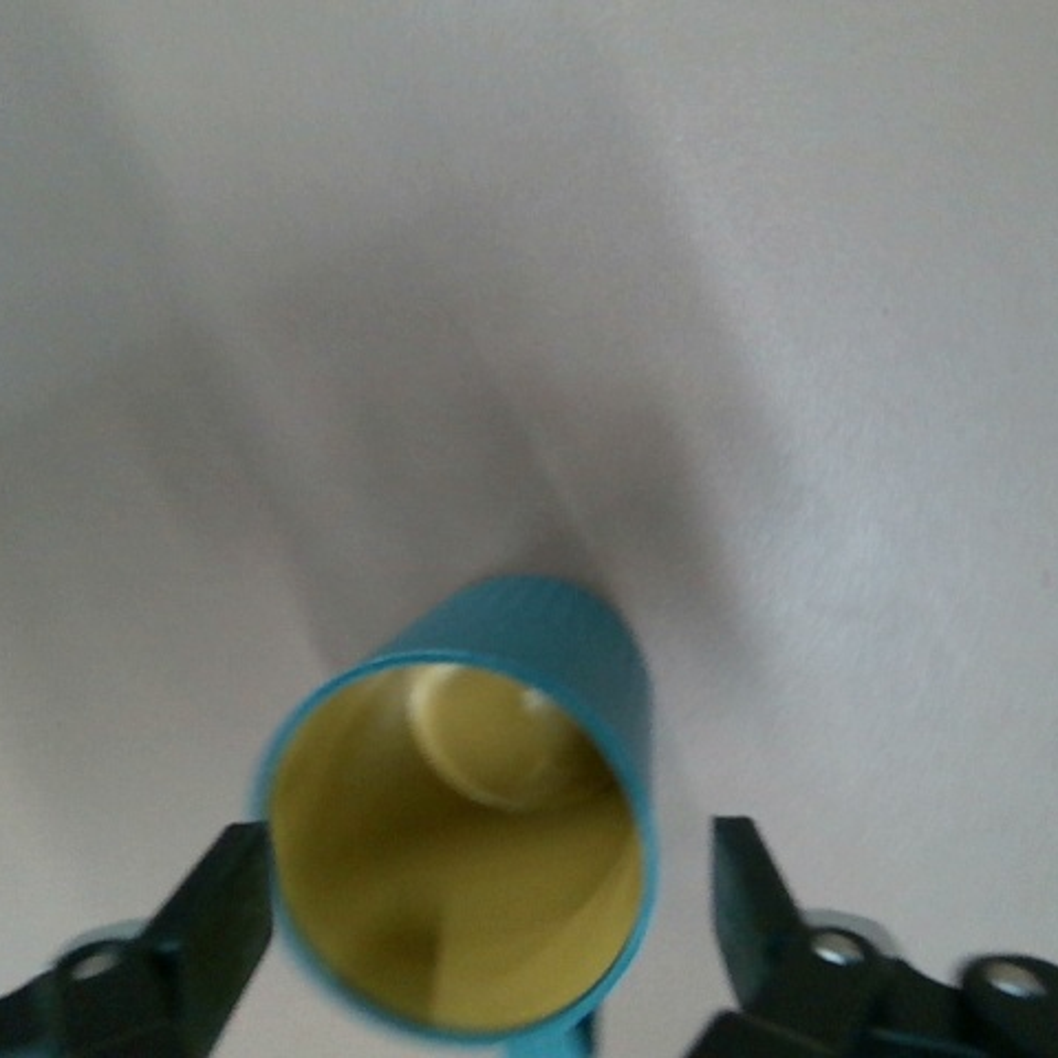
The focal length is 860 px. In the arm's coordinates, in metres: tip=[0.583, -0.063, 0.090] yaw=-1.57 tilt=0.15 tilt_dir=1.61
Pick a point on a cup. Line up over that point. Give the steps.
Cup: at (450, 794)
Going straight down, the gripper lands at: (549, 708)
Error right in the picture ≈ -0.028 m
Error up in the picture ≈ -0.023 m
Picture right, in the arm's axes = (cos(yaw), sin(yaw)) = (cos(-1.57), sin(-1.57)) = (0.001, -1.000)
Picture up, in the arm's axes = (-sin(yaw), cos(yaw)) = (1.000, 0.001)
Move = error right × picture right + error up × picture up = -0.028 × (0.001, -1.000) + (-0.023) × (1.000, 0.001) = (-0.023, 0.028) m
New position = tip + move = (0.583, -0.063) + (-0.023, 0.028) = (0.560, -0.035) m
Distance to move = √((-0.023)² + 0.028²) = 0.036 m
Lined up before the move (within 0.02 m)? 0.036 ≥ 0.02, so no
